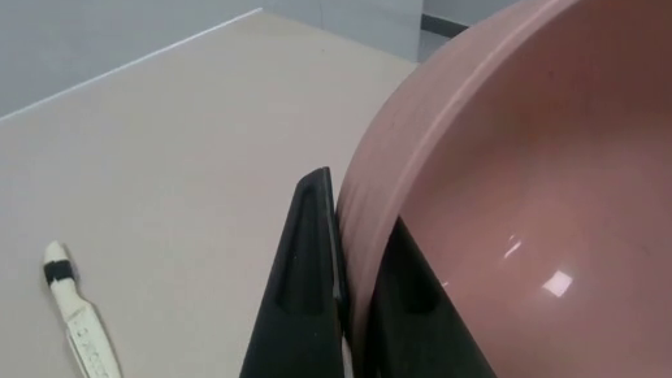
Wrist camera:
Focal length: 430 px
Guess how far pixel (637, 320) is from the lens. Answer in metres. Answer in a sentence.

From where the picture was taken, pixel (637, 320) is about 0.150 metres away.

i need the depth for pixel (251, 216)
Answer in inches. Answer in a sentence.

Pixel (251, 216) appears at a camera distance of 17.8 inches.

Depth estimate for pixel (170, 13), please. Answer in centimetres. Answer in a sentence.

Measured from the camera, pixel (170, 13) is 73.3 centimetres away.

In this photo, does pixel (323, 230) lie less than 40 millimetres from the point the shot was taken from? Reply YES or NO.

NO

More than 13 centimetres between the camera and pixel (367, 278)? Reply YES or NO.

NO

